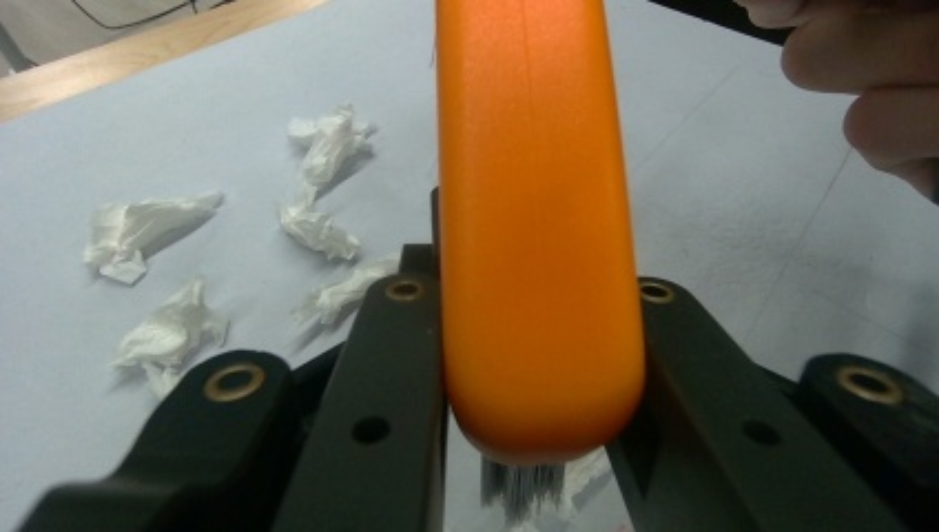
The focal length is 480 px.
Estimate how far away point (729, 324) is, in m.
0.22
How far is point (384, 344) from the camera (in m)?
0.07
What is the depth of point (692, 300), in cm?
8.5
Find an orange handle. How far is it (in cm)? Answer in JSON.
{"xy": [543, 320], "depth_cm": 6.9}
